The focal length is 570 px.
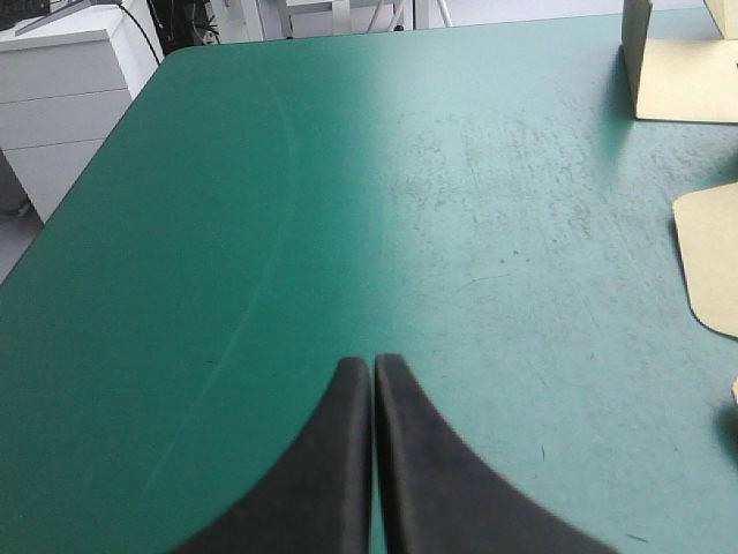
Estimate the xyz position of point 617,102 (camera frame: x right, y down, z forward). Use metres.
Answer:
(0.236, -0.137, 0.538)

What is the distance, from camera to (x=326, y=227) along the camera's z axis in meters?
0.434

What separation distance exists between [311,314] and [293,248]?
69 millimetres

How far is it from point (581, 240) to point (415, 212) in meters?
0.121

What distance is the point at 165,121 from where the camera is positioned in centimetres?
59.0

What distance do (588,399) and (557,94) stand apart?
13.82 inches

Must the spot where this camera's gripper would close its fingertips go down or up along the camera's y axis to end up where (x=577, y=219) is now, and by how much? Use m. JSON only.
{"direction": "up", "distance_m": 0.052}

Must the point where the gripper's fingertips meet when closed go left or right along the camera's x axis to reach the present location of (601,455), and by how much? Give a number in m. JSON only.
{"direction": "right", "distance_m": 0.114}

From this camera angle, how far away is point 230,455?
29.9cm

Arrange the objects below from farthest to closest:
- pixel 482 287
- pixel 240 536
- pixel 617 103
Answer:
pixel 617 103 → pixel 482 287 → pixel 240 536

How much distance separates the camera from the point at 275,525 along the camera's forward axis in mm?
64

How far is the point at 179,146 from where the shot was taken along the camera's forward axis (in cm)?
55.0

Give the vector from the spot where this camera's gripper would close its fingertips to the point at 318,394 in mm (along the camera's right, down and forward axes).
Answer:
(-27, 51, 202)

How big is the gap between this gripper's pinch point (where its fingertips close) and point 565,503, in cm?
19.2

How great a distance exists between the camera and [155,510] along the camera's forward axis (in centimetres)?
28.1

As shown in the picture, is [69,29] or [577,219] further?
[69,29]

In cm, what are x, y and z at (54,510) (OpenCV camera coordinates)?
(-15.3, 13.0, 28.6)

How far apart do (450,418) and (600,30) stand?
21.35 inches

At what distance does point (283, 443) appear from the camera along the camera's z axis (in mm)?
301

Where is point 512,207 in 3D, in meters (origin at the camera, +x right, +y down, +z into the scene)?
(0.112, -0.031, 0.434)

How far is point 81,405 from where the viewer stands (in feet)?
1.088

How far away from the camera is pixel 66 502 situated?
0.945 feet

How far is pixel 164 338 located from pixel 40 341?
0.271 ft

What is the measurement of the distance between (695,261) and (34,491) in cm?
40.8

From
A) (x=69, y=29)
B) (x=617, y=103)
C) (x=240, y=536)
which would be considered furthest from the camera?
(x=69, y=29)

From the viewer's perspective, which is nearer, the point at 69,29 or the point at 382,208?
the point at 382,208

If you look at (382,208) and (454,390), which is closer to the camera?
(454,390)
